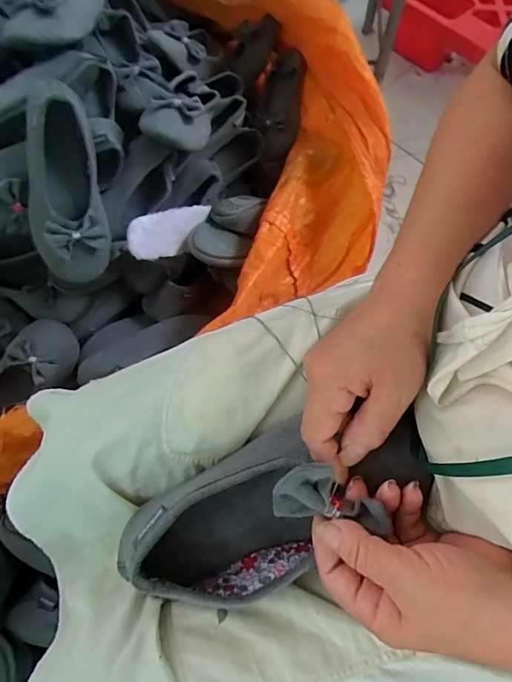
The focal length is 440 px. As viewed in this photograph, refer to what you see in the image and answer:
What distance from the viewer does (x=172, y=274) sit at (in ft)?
2.421

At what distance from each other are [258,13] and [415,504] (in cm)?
105.5

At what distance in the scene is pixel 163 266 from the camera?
0.719 meters

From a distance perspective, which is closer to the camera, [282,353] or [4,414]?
[282,353]

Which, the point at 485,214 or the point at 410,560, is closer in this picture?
the point at 410,560

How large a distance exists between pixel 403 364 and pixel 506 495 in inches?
3.43

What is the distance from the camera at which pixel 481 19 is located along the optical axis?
1.080m

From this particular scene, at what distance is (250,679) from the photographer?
0.279 meters

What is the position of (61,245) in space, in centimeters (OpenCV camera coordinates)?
(-25.4, -12.6, 57.3)

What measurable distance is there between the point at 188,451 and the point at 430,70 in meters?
1.230

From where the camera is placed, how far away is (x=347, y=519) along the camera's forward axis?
0.883 ft

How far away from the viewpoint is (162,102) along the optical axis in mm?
624

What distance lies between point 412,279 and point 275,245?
413 millimetres

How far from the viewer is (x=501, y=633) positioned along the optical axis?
0.214 m

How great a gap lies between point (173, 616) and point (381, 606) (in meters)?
0.148

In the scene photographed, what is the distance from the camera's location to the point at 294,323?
387mm

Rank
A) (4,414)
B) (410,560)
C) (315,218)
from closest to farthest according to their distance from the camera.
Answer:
(410,560)
(4,414)
(315,218)

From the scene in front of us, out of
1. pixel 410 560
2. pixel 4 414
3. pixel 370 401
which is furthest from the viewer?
pixel 4 414

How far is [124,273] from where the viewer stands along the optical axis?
2.351ft

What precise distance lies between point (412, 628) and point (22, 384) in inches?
24.61

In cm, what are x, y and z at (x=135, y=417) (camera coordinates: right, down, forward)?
(-9.5, 6.1, 34.7)

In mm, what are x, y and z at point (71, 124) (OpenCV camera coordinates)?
(-233, -274, 554)

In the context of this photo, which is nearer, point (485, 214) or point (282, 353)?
point (485, 214)
